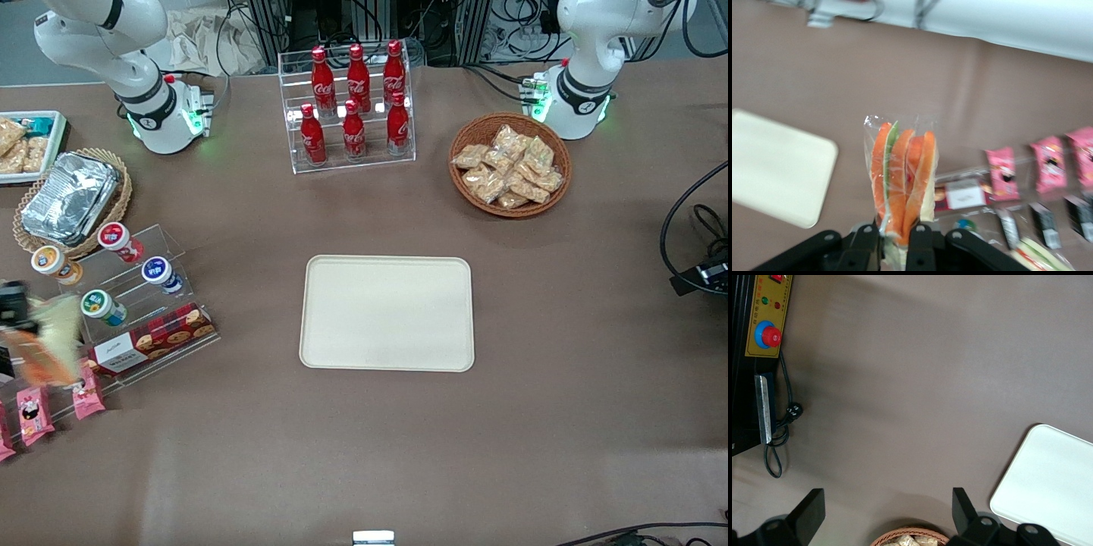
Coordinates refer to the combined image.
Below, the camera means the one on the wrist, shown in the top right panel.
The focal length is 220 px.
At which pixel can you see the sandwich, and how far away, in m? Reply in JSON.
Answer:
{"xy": [902, 178], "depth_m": 0.132}

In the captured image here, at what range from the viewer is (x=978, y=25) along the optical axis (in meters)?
0.575

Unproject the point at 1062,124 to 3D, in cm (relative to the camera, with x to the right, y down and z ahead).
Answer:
(38.2, -2.9, 55.6)

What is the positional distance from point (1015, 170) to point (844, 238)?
54.8 centimetres

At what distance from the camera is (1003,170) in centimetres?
50.9

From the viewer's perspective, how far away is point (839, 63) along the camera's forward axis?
2.074 ft

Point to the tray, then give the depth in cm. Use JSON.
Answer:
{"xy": [777, 166], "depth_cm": 65.2}

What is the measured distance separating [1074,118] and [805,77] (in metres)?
0.753

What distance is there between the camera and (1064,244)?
0.553 meters

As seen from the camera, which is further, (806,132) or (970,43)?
(806,132)

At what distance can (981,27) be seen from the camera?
1.888 ft

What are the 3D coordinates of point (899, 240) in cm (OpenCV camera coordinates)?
(-0.8, 5.4, 11.1)

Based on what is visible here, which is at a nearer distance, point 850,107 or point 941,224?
point 941,224

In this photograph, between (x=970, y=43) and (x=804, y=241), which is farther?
(x=970, y=43)

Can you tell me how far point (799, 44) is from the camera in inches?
25.52

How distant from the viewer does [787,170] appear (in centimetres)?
64.8

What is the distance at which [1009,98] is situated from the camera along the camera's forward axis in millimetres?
573

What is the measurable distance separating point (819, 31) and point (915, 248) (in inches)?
28.18

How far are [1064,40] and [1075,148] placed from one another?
281mm
